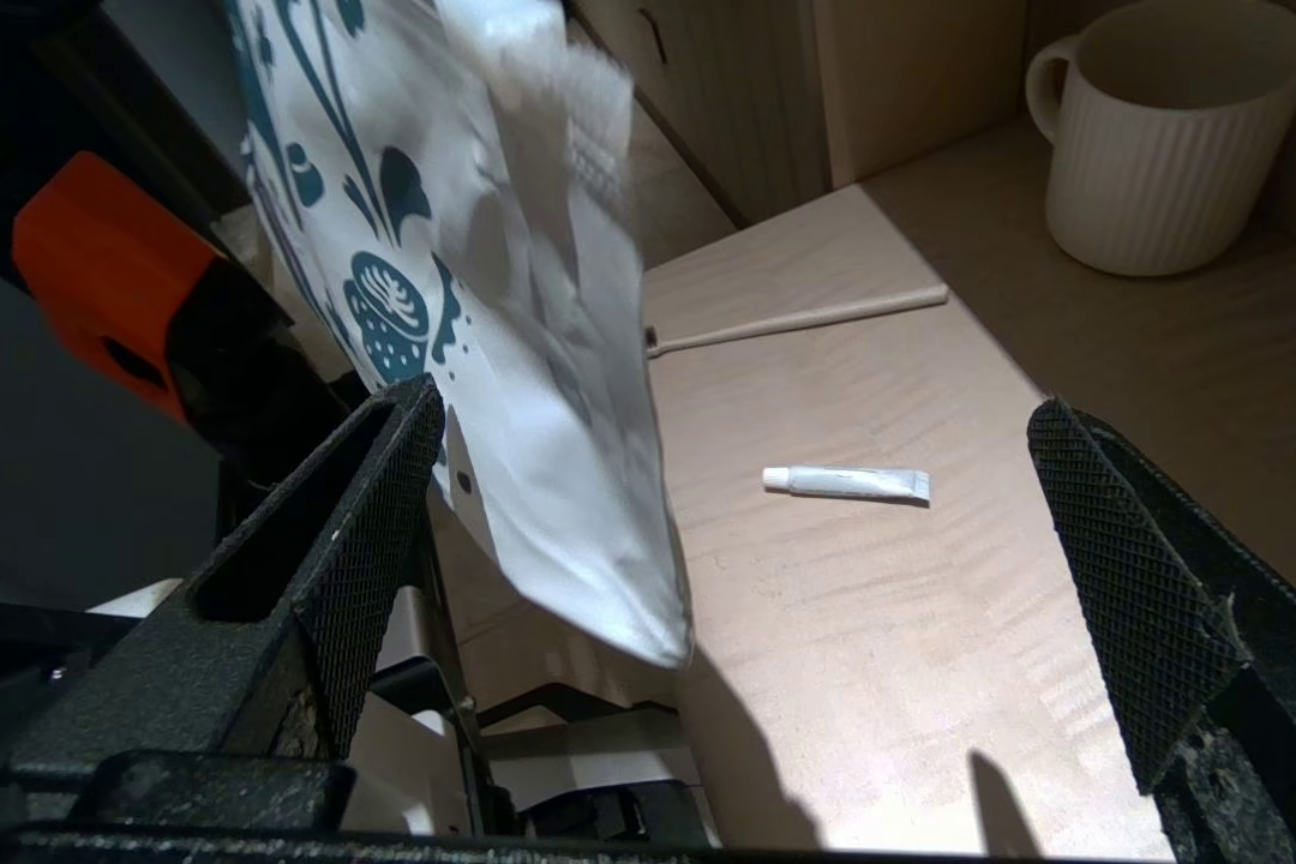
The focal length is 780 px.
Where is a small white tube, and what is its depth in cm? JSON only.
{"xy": [847, 483], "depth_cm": 35.9}
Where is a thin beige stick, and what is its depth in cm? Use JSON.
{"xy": [796, 321], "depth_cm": 42.6}
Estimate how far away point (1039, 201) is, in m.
0.441
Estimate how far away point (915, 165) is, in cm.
48.1
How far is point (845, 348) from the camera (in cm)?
41.2
